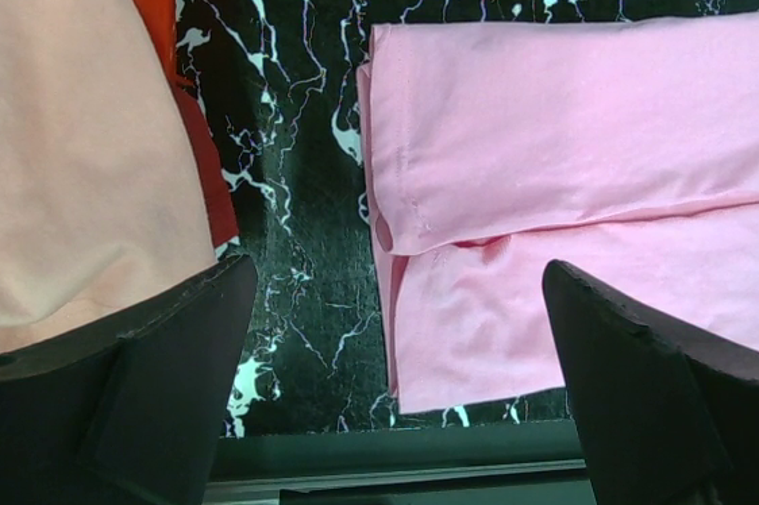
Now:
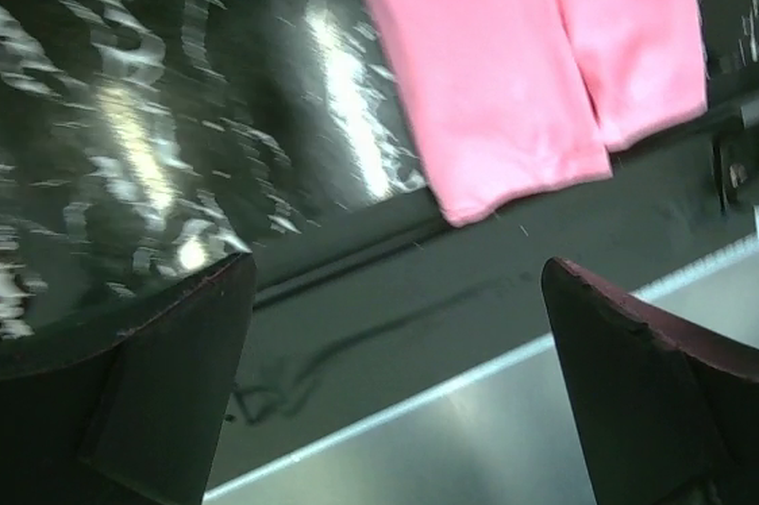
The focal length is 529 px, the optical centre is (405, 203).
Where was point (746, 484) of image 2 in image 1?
on the gripper
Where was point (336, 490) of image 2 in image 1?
out of view
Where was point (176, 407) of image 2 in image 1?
on the gripper
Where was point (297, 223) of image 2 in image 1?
[527, 418]
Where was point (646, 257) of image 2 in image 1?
out of view
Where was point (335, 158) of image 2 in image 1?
hidden
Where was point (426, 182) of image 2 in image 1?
hidden
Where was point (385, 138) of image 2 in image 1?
hidden
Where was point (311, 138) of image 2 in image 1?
hidden
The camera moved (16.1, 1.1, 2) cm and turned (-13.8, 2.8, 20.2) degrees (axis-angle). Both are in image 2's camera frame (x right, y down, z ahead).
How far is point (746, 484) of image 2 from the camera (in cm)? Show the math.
Match in image 1: it moves with the camera, so can't triangulate
Depth ≈ 6.5 cm
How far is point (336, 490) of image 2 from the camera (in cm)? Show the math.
Match in image 1: out of view, so can't triangulate
Depth ≈ 41.8 cm
